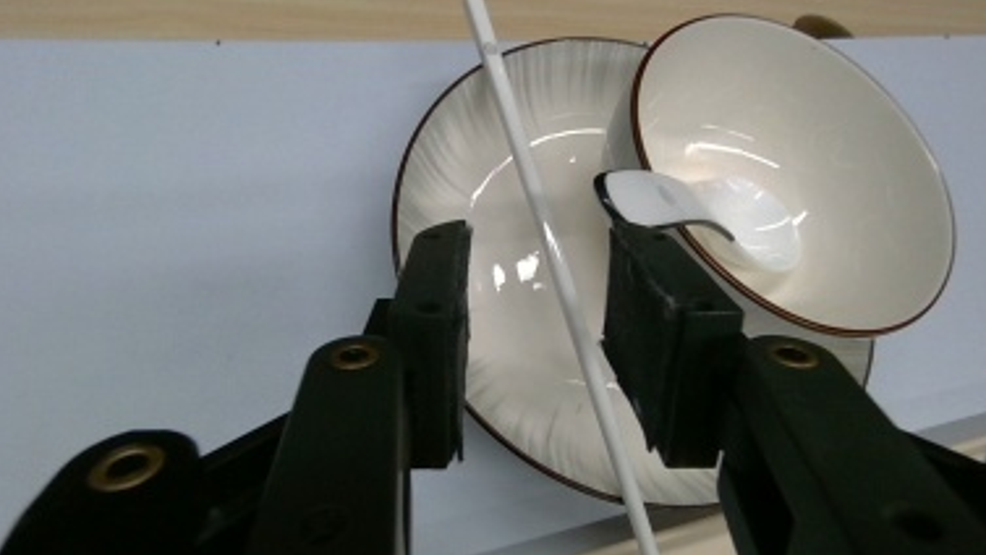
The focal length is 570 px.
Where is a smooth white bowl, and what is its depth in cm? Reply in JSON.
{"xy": [749, 106], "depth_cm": 21.6}
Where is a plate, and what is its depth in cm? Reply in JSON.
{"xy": [568, 71], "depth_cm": 23.6}
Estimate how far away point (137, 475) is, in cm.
6.1
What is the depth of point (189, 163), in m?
0.209
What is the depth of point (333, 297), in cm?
20.2
